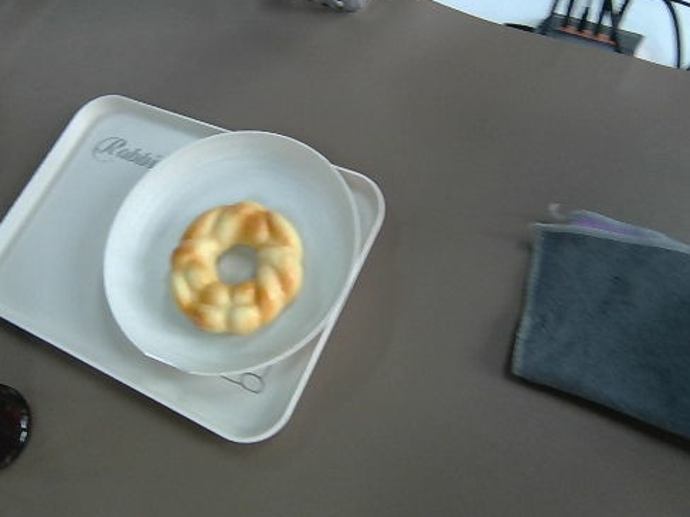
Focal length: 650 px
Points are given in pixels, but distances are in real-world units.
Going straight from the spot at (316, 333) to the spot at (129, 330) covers 141 millimetres.
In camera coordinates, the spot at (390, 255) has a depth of 491 millimetres.
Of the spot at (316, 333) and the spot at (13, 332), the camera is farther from the spot at (13, 332).
